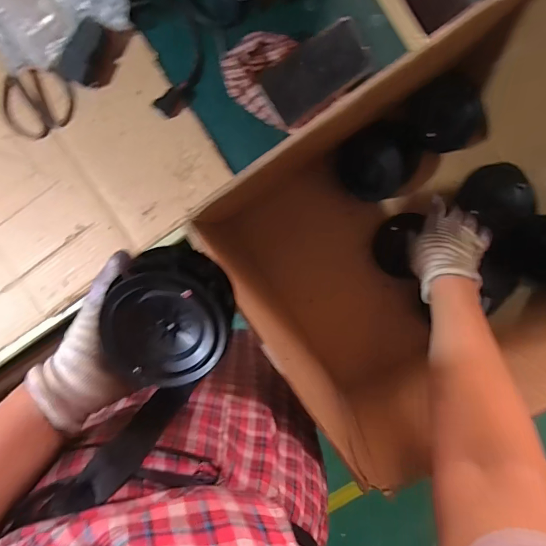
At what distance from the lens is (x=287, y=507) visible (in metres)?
0.341

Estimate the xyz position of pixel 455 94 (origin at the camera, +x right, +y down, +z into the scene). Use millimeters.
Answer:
(280, -274, 565)

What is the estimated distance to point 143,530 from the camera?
0.183m

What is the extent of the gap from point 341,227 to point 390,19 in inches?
11.79

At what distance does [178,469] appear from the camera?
1.022ft

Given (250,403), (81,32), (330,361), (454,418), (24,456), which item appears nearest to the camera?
(24,456)

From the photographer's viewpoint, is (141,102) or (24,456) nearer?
(24,456)

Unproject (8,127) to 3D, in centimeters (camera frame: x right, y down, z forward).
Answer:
(-39.0, -21.5, 54.6)

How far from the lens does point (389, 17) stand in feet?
1.681

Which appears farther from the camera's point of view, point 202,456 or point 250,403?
point 250,403

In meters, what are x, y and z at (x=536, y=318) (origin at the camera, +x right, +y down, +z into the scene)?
(0.393, 0.067, 0.550)

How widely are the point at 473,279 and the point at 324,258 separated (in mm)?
255

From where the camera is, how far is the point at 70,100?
54.1 cm

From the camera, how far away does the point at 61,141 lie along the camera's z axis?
54.8cm

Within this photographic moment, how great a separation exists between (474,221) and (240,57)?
15.21 inches

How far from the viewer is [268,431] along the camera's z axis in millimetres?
397

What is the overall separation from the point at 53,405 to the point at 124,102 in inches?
16.84

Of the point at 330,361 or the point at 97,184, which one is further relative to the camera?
the point at 330,361

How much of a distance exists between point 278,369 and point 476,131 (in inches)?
19.45

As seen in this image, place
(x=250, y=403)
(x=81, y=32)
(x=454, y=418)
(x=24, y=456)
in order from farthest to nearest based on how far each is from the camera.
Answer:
(x=81, y=32) → (x=250, y=403) → (x=454, y=418) → (x=24, y=456)

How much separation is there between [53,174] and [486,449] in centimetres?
63.4

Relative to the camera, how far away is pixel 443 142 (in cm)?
59.7

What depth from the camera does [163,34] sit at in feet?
1.715
